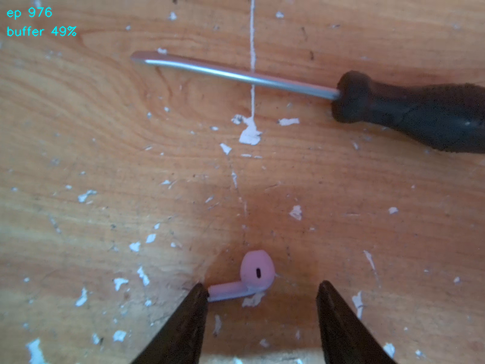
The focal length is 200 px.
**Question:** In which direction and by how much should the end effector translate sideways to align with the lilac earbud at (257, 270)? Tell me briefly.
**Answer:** 0.2 centimetres to the left, more or less.

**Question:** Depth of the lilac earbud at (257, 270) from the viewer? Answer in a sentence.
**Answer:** I'd say 9.7 centimetres.

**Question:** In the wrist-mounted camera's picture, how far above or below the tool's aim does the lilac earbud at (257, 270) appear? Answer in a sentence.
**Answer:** That's 0.6 centimetres up, gripper frame.

